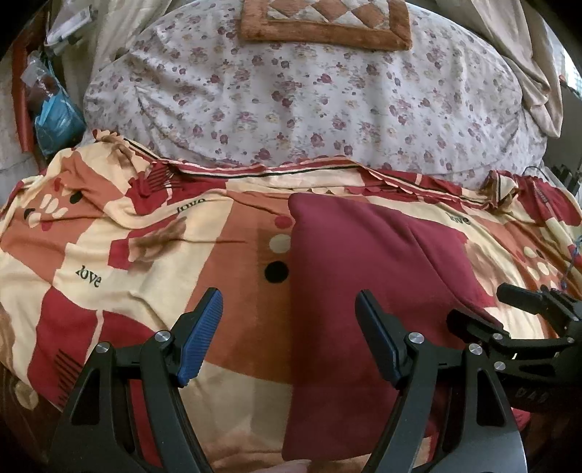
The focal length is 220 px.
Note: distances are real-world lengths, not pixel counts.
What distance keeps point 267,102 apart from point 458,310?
0.478 m

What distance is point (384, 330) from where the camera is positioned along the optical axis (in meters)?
0.079

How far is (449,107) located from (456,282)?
515 mm

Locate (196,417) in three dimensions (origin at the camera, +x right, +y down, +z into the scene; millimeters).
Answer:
(-77, 149, 132)

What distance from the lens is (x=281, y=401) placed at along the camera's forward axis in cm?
14.8

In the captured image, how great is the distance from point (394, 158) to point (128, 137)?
25.45 inches

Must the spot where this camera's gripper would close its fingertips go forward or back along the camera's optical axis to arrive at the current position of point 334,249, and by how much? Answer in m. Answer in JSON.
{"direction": "forward", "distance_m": 0.058}

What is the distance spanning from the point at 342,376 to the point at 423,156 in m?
0.484

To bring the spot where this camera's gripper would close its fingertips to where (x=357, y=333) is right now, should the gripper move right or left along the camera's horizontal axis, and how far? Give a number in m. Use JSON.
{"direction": "right", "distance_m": 0.045}

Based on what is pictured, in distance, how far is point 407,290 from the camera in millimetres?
157

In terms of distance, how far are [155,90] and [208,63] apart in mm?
156

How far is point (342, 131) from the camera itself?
413mm

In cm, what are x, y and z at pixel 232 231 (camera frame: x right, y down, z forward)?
(-7.7, -1.1, 30.6)

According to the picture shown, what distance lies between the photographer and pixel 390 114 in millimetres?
396

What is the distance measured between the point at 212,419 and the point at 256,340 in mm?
86

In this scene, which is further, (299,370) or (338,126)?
(338,126)

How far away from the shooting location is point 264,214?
34.2cm

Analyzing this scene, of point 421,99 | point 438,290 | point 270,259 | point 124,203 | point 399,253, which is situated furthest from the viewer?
point 421,99

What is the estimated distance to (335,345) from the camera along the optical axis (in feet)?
0.423

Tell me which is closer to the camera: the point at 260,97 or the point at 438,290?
the point at 438,290

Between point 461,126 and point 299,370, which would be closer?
point 299,370

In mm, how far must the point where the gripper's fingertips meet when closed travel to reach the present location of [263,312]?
89

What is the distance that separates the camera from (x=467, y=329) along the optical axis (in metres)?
0.099

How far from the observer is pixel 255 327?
0.648ft

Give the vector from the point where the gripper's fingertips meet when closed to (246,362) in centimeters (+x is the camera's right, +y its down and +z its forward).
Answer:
(-3.6, 7.2, 4.2)

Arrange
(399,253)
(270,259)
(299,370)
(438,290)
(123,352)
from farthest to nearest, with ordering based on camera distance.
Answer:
1. (270,259)
2. (399,253)
3. (438,290)
4. (299,370)
5. (123,352)

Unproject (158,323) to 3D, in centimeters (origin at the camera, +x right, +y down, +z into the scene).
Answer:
(-13.3, 8.5, 19.0)
